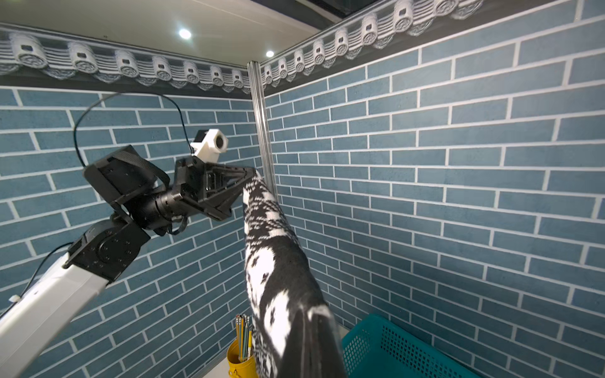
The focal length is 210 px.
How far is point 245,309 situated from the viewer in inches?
34.73

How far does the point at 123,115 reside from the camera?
0.553 m

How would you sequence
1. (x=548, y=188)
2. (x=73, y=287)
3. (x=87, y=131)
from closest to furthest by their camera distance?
(x=73, y=287), (x=548, y=188), (x=87, y=131)

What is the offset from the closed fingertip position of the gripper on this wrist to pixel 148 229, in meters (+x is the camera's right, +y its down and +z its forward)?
(-0.237, 0.002, 0.230)

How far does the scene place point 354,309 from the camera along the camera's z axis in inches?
31.26

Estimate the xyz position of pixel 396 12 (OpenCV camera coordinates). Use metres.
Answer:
(0.202, -0.364, 0.459)

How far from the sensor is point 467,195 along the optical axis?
473mm

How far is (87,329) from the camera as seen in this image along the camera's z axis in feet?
1.762

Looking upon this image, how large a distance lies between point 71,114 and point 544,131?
96.8 centimetres

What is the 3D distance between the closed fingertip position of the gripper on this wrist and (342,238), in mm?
683

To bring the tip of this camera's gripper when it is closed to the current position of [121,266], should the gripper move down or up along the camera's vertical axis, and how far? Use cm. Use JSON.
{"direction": "down", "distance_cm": 4.8}

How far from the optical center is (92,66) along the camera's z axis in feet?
1.634

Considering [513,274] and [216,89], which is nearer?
[513,274]

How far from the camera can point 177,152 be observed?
65.0 cm

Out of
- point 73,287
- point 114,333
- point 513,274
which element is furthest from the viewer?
point 114,333

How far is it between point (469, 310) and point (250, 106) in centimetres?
90.3

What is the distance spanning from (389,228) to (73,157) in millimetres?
820

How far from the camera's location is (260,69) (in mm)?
774

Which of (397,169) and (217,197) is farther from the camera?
(397,169)

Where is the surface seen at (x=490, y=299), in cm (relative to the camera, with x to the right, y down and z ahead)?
(43.1, 22.7, 48.6)

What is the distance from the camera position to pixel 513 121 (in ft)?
1.303

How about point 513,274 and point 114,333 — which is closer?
point 513,274

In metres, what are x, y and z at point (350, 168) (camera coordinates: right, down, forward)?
(0.151, -0.073, 0.666)

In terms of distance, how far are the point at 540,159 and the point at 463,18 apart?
0.929ft

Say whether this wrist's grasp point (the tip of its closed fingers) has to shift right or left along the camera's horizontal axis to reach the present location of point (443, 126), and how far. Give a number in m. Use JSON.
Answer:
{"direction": "right", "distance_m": 0.315}

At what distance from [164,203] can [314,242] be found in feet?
2.021

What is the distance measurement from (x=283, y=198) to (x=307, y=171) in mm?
181
